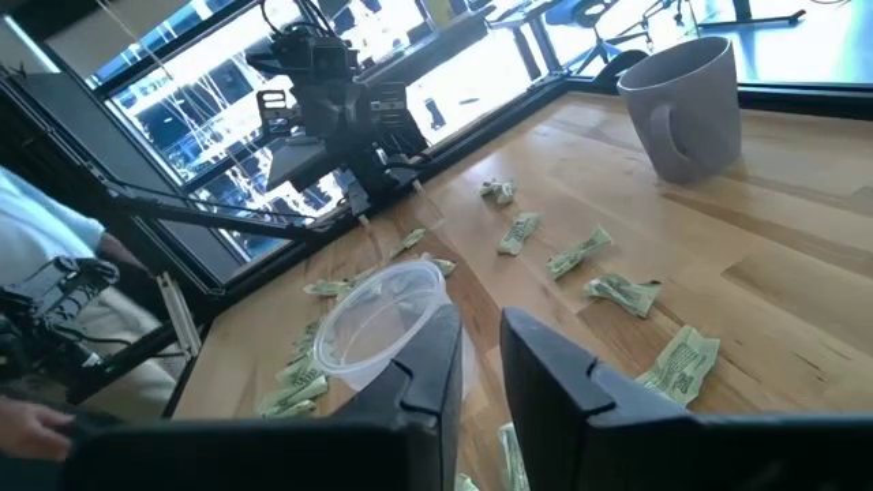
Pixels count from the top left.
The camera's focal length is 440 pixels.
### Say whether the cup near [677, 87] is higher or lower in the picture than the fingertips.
In the picture, the cup near [677, 87] appears higher than the fingertips.

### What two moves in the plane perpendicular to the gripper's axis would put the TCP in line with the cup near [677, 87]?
In gripper coordinates, pointing the fingers straight at the cup near [677, 87] calls for a shift of 16.9 cm to the right and 5.1 cm up.

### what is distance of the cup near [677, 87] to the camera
About 33.7 cm from the camera.

